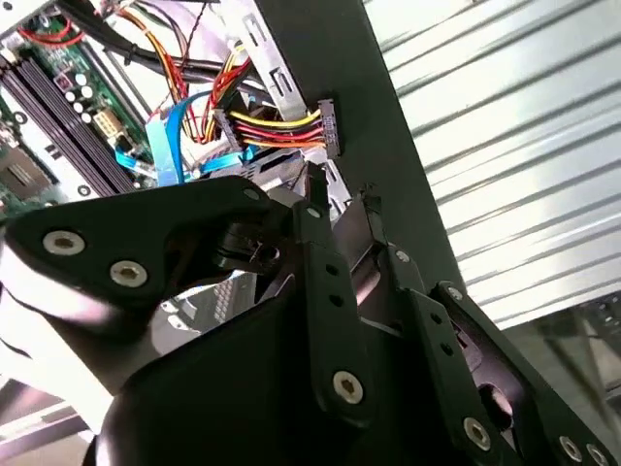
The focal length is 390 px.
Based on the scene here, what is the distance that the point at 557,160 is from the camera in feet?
1.197

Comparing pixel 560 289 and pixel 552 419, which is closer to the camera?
pixel 552 419

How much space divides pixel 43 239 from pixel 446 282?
0.109 m

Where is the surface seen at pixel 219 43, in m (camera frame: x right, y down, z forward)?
(-0.071, -0.150, 0.304)

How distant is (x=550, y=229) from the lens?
405 millimetres

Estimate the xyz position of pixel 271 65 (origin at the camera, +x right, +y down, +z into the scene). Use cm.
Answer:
(-1.6, -7.0, 16.1)

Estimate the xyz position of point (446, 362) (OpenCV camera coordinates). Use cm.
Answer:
(2.9, 2.8, 8.1)

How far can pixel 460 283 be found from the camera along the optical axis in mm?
219

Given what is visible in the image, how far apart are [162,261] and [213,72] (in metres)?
0.217

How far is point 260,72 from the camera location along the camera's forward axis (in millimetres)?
163

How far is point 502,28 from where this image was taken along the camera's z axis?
0.305 m

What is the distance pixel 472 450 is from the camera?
64mm

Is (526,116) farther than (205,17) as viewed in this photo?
Yes

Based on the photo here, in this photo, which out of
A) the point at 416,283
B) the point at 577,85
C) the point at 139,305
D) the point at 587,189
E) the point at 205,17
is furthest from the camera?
the point at 587,189

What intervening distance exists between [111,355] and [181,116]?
0.125m

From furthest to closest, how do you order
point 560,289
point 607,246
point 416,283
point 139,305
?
1. point 560,289
2. point 607,246
3. point 416,283
4. point 139,305

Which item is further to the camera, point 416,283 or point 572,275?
point 572,275

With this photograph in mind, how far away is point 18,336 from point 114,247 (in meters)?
0.023

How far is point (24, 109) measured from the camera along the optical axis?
1.005 feet

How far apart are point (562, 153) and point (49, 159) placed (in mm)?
471

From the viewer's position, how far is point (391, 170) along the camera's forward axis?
7.17 inches

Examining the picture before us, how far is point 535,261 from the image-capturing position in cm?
42.7

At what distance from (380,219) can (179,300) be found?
0.549 ft
